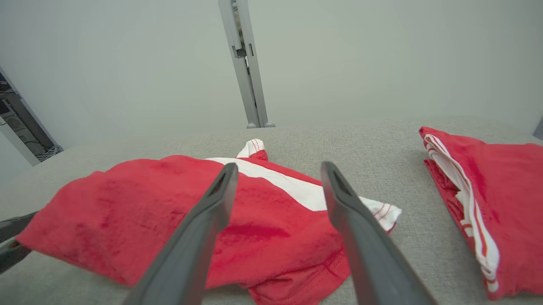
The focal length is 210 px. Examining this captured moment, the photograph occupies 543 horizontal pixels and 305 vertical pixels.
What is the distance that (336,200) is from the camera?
8.3cm

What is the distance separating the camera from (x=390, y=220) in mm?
175

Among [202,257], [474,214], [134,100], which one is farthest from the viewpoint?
[134,100]

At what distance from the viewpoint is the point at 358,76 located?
636 mm

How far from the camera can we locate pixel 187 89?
0.740m

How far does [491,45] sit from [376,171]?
0.632 metres

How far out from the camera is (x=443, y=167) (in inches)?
8.88

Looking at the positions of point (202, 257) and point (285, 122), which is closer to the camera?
point (202, 257)

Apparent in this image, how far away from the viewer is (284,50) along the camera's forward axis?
62.6cm

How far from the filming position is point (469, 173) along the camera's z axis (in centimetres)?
21.4

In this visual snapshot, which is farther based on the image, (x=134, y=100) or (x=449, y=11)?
(x=134, y=100)

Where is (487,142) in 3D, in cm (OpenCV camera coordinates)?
(31.5, -1.3, 29.0)

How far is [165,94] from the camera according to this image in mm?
763

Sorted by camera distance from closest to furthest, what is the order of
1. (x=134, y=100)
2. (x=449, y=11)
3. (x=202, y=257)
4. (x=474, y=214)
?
1. (x=202, y=257)
2. (x=474, y=214)
3. (x=449, y=11)
4. (x=134, y=100)

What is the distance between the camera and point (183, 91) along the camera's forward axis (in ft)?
2.447

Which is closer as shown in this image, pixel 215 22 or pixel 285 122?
pixel 215 22

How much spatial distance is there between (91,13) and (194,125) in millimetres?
472

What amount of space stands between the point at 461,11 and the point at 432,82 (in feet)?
0.620

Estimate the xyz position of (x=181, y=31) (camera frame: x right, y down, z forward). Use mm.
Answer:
(-274, -370, 637)

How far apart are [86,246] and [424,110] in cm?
84.1

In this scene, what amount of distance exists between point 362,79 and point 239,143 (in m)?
0.470

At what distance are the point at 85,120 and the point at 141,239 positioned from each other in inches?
39.62

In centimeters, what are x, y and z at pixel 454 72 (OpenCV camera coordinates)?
(54.1, -23.0, 59.2)
